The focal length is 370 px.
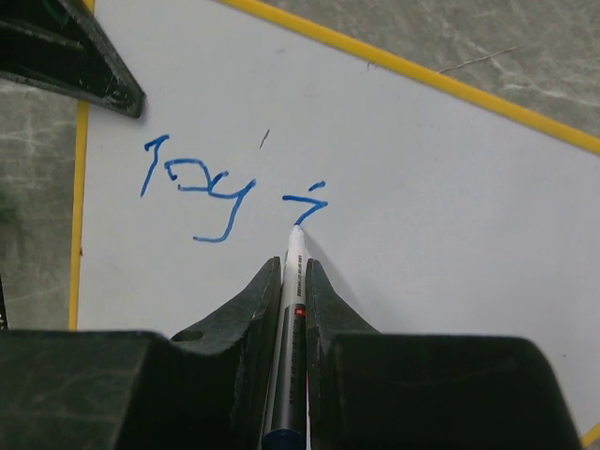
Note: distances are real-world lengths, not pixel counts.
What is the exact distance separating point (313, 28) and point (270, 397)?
5.77 inches

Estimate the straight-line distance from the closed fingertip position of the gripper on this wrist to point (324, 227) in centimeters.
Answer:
5.6

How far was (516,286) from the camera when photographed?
0.625 feet

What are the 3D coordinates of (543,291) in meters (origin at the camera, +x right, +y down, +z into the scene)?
(0.122, 0.035, 0.188)

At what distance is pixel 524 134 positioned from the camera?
160mm

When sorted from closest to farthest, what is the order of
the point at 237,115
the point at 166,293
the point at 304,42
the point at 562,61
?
the point at 304,42 → the point at 237,115 → the point at 166,293 → the point at 562,61

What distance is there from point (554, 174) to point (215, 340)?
0.542 ft

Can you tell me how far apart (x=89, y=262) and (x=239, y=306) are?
197mm

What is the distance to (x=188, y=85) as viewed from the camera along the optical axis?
0.184 m

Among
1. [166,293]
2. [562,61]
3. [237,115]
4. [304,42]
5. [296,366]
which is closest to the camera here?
[296,366]

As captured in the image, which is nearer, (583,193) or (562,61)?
(583,193)

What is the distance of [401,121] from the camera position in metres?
0.169

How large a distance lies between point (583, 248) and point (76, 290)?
1.020 ft

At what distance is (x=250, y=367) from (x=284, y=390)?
2.0 cm

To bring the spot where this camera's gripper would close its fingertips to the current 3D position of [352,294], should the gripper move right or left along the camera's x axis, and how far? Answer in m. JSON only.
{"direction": "right", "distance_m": 0.031}

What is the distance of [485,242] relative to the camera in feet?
0.606

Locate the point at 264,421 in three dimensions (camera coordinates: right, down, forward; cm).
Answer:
(-1.0, 4.7, 8.6)

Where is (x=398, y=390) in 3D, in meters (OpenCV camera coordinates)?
(0.008, 0.014, 0.031)

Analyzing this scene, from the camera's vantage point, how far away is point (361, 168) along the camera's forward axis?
0.183 meters

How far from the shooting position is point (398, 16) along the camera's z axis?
0.412 metres

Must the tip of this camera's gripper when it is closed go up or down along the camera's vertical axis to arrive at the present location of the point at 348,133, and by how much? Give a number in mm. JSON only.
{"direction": "up", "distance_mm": 61}

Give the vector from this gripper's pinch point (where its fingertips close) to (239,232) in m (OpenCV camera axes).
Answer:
(-0.034, -0.013, 0.065)

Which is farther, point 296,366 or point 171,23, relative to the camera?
point 171,23

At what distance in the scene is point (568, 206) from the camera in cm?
16.9

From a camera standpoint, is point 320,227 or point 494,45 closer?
point 320,227

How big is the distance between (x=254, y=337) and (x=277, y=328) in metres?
0.036

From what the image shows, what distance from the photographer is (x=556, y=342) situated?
198 millimetres
